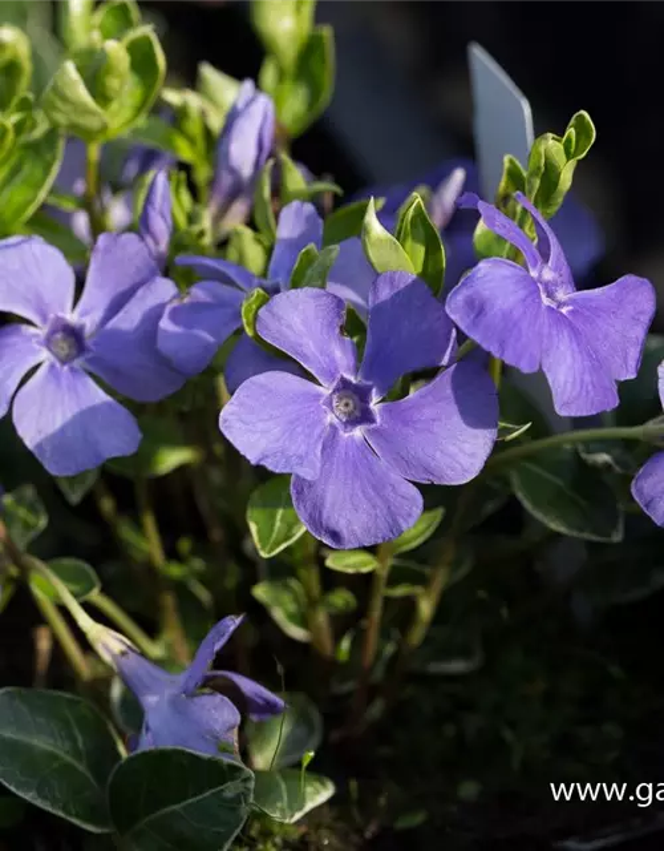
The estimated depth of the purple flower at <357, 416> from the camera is 204 millimetres.
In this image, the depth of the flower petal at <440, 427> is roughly 197 millimetres.
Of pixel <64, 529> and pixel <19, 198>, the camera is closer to pixel <19, 198>.
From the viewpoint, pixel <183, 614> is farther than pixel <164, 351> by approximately 57 millimetres.
